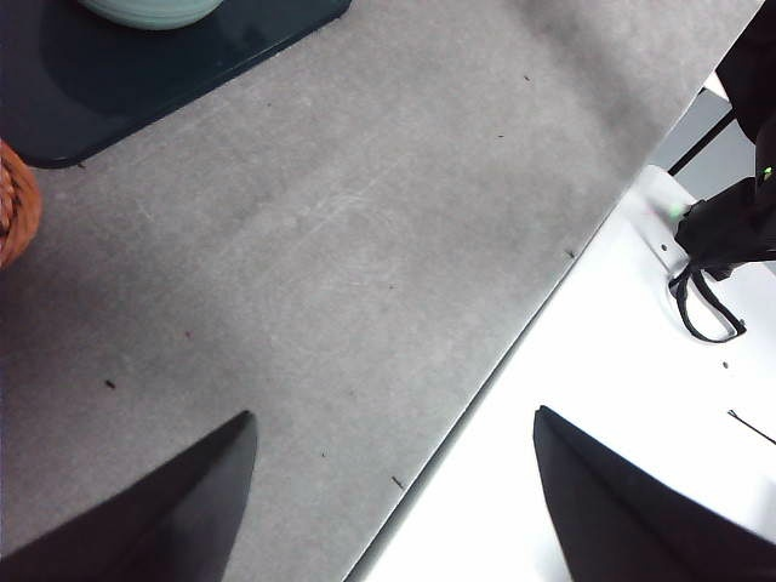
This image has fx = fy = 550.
Moving the bowl located at column 160, row 21 the greatest distance sideways to touch a side border, which border, right or left, would it touch?
=> Right.
To drop the wicker basket located at column 20, row 194 out of the shot soonest, which way should the camera pan, left or right?
=> Right.
